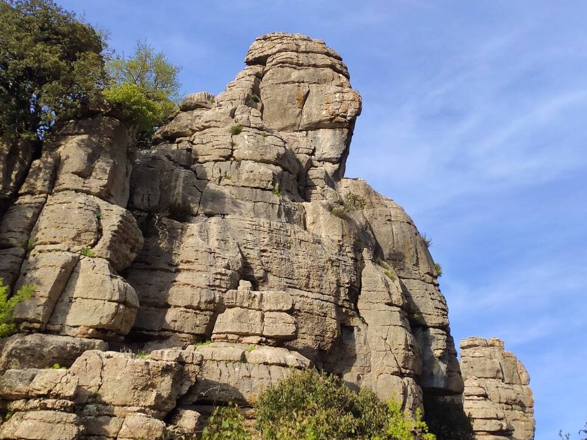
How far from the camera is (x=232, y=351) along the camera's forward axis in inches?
1115

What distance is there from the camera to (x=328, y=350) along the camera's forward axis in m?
32.5

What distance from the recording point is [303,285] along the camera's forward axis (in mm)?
33132

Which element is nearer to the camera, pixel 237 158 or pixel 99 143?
pixel 99 143

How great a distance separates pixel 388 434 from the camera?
25.9m

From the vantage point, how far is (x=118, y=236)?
28809 mm

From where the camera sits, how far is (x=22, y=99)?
103 ft

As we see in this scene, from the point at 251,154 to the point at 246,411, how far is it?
1511 cm

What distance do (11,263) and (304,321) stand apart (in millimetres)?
12634

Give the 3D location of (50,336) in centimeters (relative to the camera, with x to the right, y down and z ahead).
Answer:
(-871, 417, 2536)

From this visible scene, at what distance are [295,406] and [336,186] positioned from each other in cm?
2106

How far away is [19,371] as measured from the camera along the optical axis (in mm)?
23688

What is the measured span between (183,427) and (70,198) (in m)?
10.9

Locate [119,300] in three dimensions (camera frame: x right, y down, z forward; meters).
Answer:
(-6.63, 3.08, 26.91)

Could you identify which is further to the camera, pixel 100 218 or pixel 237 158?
pixel 237 158

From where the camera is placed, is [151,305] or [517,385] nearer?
[151,305]

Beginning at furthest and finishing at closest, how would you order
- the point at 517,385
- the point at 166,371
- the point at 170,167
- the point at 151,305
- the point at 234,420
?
1. the point at 517,385
2. the point at 170,167
3. the point at 151,305
4. the point at 166,371
5. the point at 234,420

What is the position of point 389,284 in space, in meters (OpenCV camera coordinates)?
(5.11, 3.41, 37.09)

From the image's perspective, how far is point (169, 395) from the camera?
2463 cm

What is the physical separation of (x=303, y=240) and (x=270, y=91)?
19560 millimetres

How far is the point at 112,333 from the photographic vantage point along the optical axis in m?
27.0

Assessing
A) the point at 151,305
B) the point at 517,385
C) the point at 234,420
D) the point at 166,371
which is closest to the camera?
the point at 234,420

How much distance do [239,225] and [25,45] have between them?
41.2 ft
